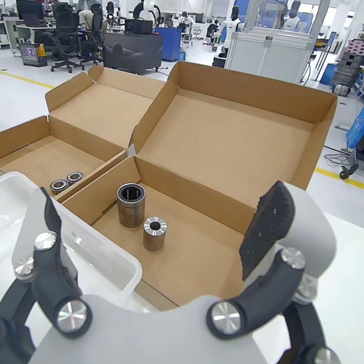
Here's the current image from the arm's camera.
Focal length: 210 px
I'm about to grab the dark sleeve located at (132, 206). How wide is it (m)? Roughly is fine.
Around 0.05 m.
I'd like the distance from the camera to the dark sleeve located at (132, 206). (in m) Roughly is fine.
Around 0.36 m.
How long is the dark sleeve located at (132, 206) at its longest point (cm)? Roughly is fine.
Around 8 cm.
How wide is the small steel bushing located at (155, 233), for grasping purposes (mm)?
Around 36 mm.
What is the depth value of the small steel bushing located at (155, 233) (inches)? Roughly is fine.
Around 13 in.
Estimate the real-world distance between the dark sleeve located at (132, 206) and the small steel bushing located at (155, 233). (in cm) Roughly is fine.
Around 6 cm.
